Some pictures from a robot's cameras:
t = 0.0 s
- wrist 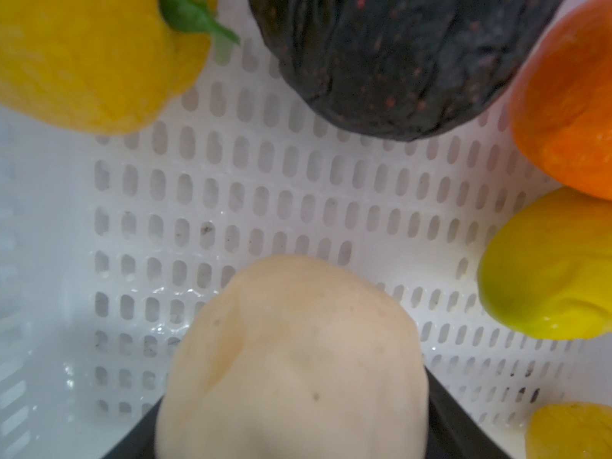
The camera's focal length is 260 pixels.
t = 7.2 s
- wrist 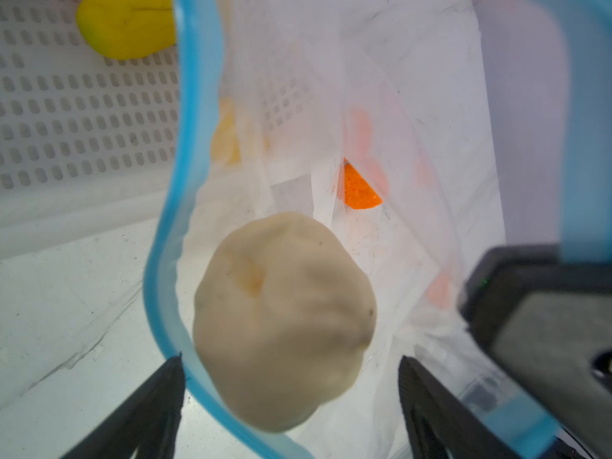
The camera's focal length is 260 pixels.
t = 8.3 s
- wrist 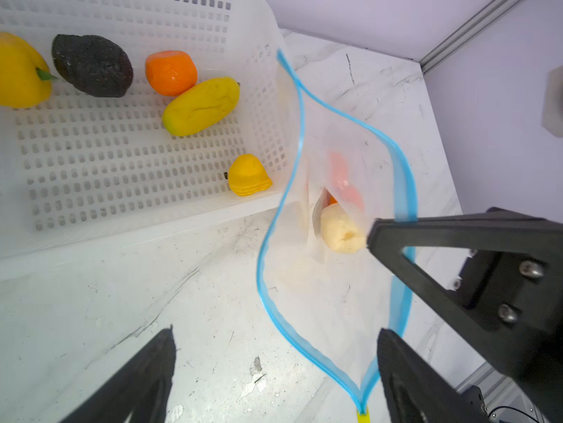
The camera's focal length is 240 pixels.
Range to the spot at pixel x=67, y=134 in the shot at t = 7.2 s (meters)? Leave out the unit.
0.196

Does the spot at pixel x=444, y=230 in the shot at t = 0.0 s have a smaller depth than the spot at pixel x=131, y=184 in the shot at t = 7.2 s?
Yes

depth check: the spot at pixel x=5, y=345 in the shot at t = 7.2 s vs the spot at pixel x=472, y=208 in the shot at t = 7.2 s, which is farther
spot at pixel x=472, y=208 in the shot at t = 7.2 s

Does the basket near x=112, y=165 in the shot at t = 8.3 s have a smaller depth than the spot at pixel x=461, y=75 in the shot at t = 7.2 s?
Yes

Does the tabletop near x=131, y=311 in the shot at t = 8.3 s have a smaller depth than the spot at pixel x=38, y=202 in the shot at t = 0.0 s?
No

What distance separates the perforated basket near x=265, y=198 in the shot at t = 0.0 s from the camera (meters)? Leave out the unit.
0.103

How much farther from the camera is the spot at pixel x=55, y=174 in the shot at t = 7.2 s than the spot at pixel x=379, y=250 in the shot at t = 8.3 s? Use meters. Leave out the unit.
0.066

